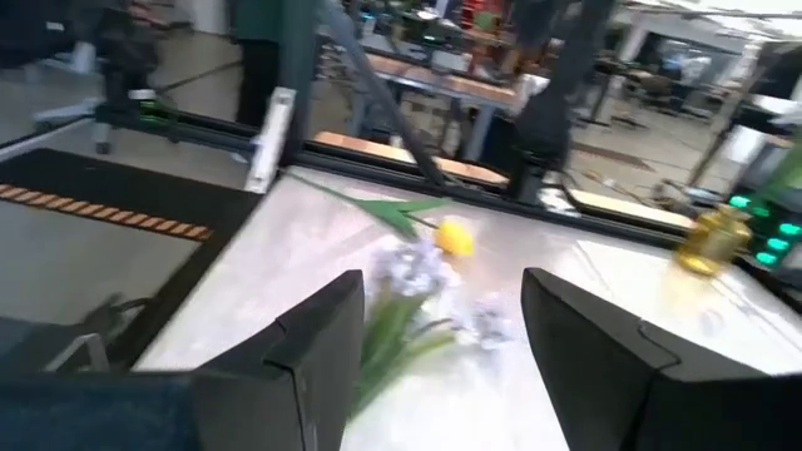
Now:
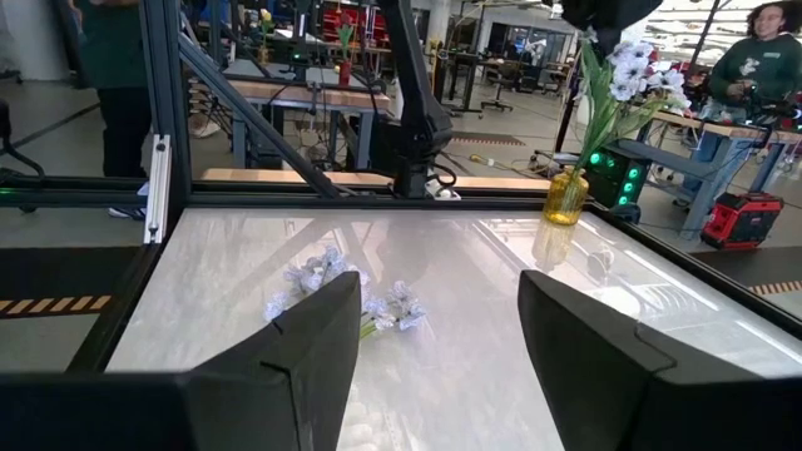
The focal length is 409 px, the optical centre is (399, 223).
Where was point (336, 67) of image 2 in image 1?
[466, 54]
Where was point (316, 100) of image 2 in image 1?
[439, 84]
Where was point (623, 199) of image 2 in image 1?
[766, 257]
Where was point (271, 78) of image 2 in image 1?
[399, 55]
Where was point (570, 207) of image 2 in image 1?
[714, 254]
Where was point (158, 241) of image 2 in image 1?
[260, 191]
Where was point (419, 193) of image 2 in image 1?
[529, 199]
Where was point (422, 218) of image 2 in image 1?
[528, 227]
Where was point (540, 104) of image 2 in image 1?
[683, 129]
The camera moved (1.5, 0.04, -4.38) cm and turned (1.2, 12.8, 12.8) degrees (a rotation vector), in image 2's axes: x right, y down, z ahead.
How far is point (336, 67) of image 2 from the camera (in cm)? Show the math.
Same point in image 1: (466, 54)
Lens distortion: small
Without the rotation = (466, 54) rotated by (-1.2, -12.8, -12.8) degrees = (337, 64)
Parallax in y = 64 − 67 = -3 px, too small to triangulate
Estimated depth ≈ 216.1 cm
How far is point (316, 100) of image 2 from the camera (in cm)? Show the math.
Same point in image 1: (439, 84)
Lens distortion: small
Without the rotation = (439, 84) rotated by (-1.2, -12.8, -12.8) degrees = (317, 97)
Parallax in y = 97 − 100 = -3 px, too small to triangulate
Estimated depth ≈ 184.2 cm
